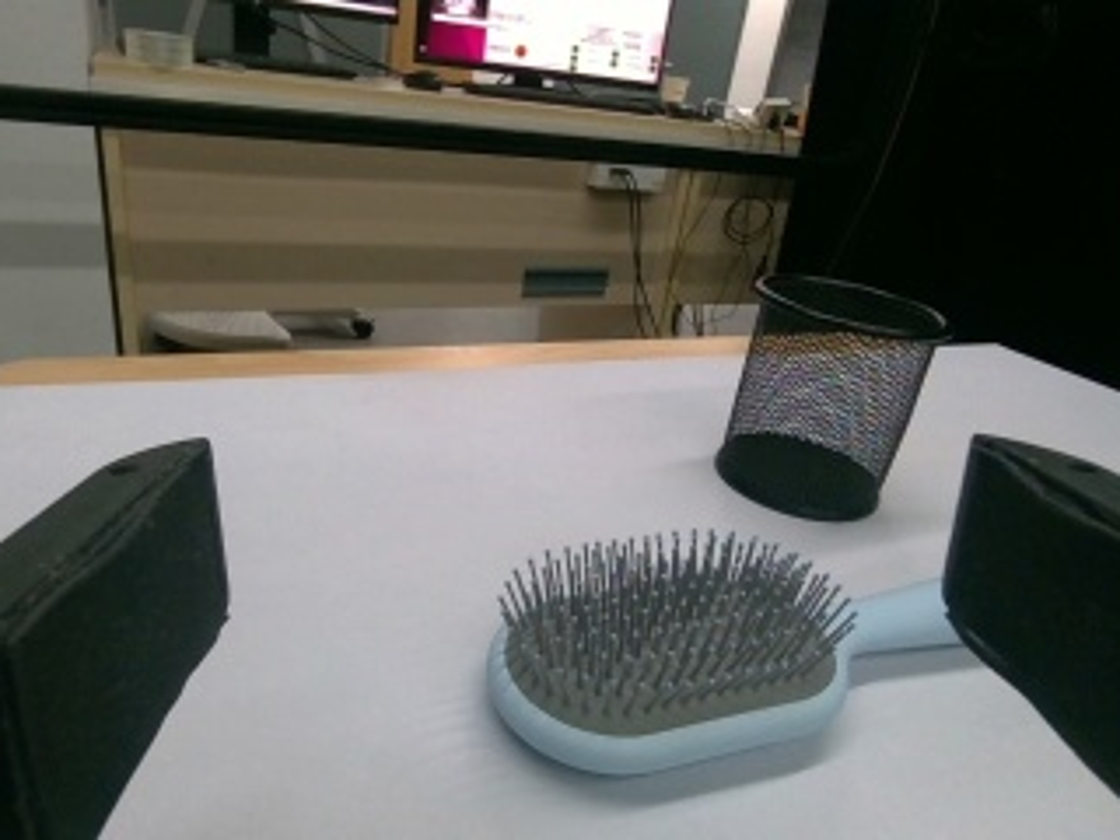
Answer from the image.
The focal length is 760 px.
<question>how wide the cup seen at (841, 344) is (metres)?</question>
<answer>0.078 m</answer>
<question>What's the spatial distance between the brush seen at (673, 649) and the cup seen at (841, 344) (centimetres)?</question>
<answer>17.5 cm</answer>
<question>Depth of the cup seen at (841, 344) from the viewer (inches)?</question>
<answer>12.9 in</answer>
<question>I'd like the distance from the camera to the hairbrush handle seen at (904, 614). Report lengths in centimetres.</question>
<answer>27.9 cm</answer>
